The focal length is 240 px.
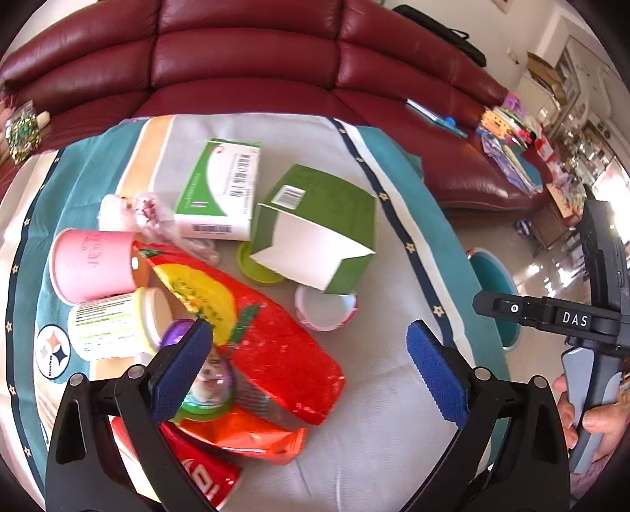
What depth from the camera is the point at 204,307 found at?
146mm

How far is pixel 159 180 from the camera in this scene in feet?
0.871

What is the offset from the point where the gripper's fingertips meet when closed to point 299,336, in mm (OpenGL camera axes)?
(-7, -26, -47)

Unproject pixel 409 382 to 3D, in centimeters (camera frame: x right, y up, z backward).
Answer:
(10.3, -12.9, -20.8)

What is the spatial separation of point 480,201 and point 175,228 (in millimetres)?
964

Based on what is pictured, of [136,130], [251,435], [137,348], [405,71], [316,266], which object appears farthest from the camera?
[405,71]

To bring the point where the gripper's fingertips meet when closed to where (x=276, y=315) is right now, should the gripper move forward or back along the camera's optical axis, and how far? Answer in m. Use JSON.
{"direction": "forward", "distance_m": 0.052}

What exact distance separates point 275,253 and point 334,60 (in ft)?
3.111

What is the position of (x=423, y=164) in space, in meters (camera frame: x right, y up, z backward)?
(0.329, 0.262, -0.602)

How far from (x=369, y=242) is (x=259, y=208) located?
88 millimetres

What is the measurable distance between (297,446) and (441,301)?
23.9 centimetres

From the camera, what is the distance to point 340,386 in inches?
6.38

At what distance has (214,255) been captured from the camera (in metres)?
0.223

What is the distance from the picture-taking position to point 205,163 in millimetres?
244

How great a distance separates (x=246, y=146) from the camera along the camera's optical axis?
0.288 meters

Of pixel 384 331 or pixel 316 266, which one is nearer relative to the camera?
pixel 316 266

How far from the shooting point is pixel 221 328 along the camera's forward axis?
143mm

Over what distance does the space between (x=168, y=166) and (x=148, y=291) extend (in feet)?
0.702

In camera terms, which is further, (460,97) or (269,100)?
(460,97)

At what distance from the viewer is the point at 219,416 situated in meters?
0.119

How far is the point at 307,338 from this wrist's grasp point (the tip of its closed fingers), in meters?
0.059

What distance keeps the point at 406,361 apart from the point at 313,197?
0.188 meters

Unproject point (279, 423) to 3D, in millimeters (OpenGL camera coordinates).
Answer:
(-24, -139, -166)

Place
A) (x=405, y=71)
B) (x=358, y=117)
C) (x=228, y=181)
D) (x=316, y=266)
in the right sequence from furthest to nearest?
(x=405, y=71) → (x=358, y=117) → (x=228, y=181) → (x=316, y=266)

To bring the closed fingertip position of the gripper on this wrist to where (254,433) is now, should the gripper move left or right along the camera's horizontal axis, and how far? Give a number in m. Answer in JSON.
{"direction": "left", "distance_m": 0.030}

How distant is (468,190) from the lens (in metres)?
0.677

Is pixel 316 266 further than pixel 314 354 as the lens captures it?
Yes
